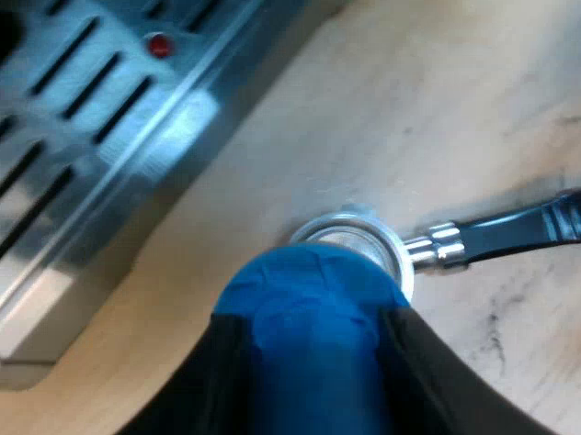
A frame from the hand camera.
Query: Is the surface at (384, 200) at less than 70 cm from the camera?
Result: yes
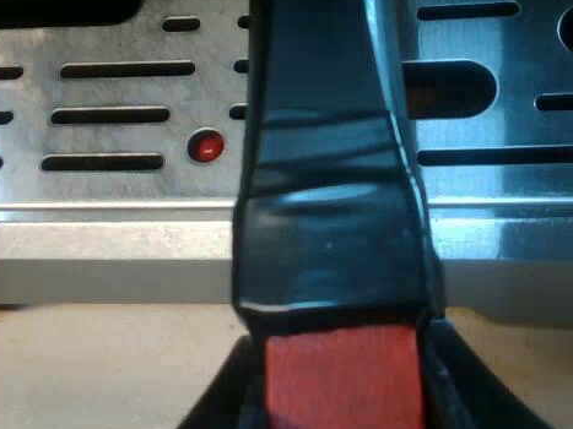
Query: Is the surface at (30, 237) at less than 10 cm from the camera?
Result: no
